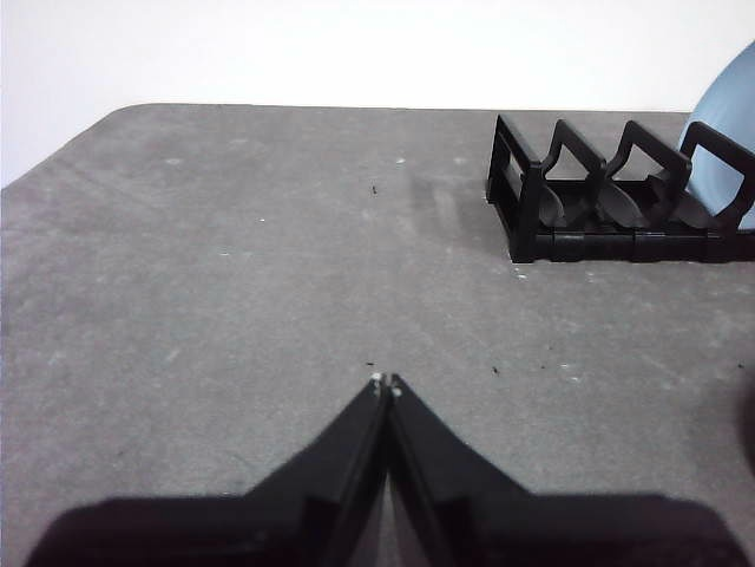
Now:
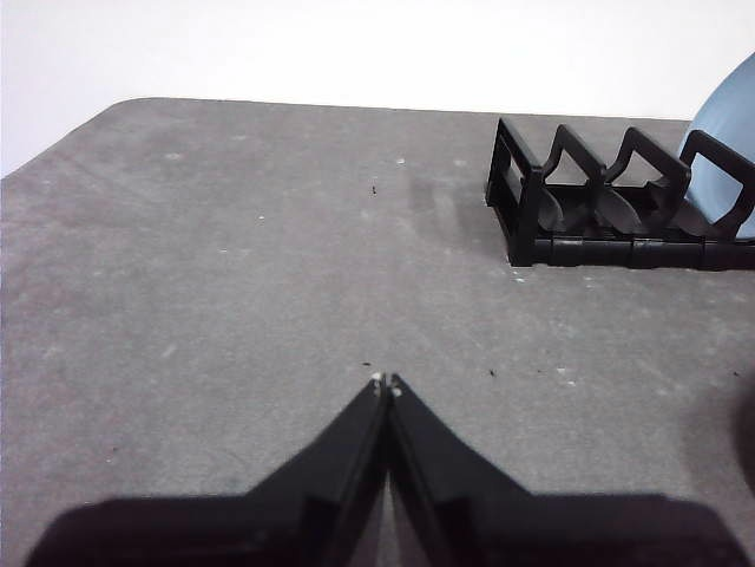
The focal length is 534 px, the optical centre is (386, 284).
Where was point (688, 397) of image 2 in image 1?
[693, 390]
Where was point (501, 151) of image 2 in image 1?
[501, 148]
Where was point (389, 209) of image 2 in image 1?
[390, 209]
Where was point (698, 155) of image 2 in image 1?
[699, 147]
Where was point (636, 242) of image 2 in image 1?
[637, 236]
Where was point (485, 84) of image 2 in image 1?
[483, 81]
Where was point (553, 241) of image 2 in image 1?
[554, 237]
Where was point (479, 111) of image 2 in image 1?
[478, 108]
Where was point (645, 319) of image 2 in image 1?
[649, 313]
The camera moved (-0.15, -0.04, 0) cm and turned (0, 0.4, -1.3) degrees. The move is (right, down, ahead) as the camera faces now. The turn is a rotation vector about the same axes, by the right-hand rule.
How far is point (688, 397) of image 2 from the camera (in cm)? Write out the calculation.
Match in image 1: (693, 390)
Lens distortion: small
Corrected for the turn = (693, 390) rotated by (0, -0.4, 1.3) degrees = (686, 396)
Disparity in x = 686 - 688 = -2 px, too small to triangulate
Depth: about 29.6 cm
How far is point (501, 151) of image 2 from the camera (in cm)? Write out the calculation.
Match in image 1: (501, 148)
Lens distortion: small
Corrected for the turn = (501, 148) rotated by (0, -0.4, 1.3) degrees = (500, 151)
Disparity in x = 500 - 501 = -1 px, too small to triangulate
Depth: about 48.2 cm
